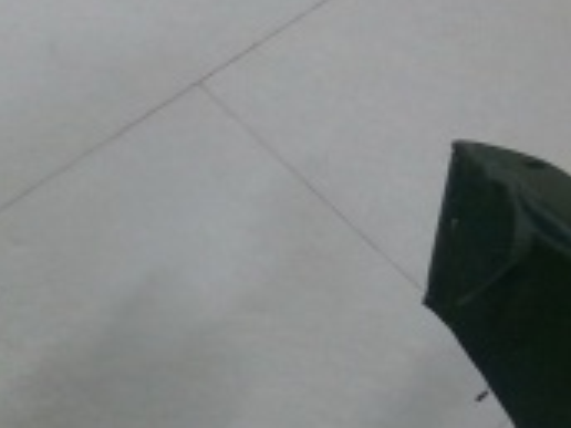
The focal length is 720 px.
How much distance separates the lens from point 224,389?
0.418 feet

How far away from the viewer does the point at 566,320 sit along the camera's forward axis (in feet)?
0.289

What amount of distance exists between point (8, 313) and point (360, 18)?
0.355ft

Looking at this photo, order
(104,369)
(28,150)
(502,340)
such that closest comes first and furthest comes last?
1. (502,340)
2. (104,369)
3. (28,150)

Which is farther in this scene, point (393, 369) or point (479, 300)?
point (393, 369)

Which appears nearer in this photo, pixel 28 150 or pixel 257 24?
pixel 28 150

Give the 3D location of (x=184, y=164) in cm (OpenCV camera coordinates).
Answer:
(-2.2, -1.0, 15.1)

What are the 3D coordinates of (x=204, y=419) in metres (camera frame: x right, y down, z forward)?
(-0.014, 0.036, 0.124)

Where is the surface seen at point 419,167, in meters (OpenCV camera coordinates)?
(0.027, -0.010, 0.160)

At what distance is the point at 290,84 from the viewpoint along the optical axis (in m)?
0.167

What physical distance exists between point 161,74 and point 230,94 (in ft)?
0.054

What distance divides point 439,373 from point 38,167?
88 millimetres

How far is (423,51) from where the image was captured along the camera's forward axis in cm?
17.8

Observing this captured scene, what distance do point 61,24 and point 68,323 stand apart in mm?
76

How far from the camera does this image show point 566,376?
0.088m

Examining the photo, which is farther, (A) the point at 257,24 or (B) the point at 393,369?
(A) the point at 257,24

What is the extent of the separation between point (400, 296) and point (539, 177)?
0.048 metres

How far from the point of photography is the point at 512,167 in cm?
10.4

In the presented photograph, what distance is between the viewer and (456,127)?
16.7 cm

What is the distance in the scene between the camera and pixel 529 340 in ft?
0.312

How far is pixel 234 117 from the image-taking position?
0.523 feet

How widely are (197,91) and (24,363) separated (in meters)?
0.072

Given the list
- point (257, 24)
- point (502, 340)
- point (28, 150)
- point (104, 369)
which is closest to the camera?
point (502, 340)
